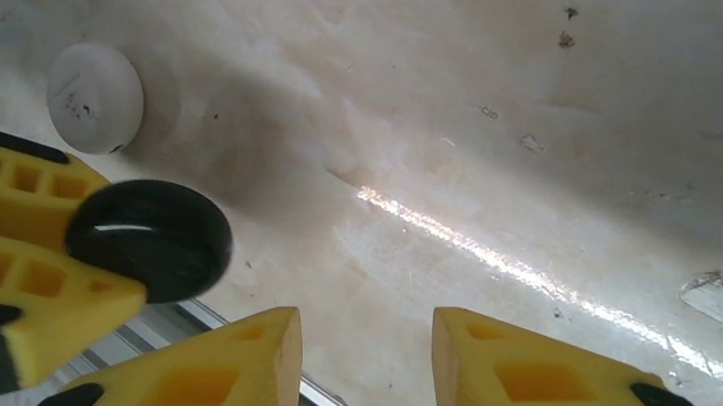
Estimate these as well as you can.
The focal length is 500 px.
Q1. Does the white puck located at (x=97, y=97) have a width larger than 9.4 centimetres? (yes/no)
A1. no

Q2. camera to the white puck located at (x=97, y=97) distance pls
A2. Depth: 20.9 centimetres.

